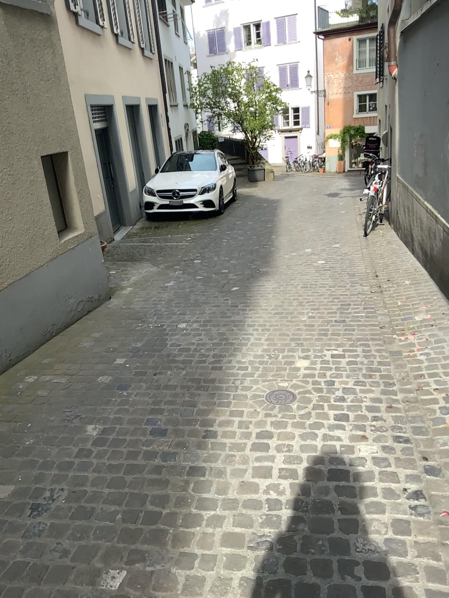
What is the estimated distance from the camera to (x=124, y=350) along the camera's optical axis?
149 inches

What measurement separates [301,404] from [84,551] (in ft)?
4.60

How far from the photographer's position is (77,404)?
9.92 ft

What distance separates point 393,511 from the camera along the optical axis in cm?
203

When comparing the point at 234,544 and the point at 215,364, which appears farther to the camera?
the point at 215,364

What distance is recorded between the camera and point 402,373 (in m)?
3.12

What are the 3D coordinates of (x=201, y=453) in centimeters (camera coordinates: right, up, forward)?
(-11, -80, 248)

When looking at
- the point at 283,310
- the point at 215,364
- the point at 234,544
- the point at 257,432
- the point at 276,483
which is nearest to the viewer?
the point at 234,544

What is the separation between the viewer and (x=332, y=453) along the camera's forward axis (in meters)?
2.41

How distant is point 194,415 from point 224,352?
0.87 m

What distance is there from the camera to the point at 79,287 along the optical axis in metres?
4.78

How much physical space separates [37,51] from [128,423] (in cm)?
322

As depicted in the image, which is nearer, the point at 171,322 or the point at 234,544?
the point at 234,544

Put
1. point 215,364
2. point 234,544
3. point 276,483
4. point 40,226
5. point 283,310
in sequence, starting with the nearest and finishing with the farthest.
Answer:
point 234,544
point 276,483
point 215,364
point 40,226
point 283,310

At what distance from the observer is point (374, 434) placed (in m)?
2.53

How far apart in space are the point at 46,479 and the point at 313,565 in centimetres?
129

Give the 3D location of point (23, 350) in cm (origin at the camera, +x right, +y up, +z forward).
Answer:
(-156, -45, 388)

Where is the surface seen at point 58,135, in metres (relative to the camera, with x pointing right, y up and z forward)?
(-1.50, 1.43, 4.53)

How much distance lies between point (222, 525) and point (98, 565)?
19.5 inches

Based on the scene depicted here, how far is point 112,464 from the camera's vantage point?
2.43 meters

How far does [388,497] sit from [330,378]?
108 centimetres

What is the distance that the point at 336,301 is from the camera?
176 inches

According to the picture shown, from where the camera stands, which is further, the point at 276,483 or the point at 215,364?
the point at 215,364
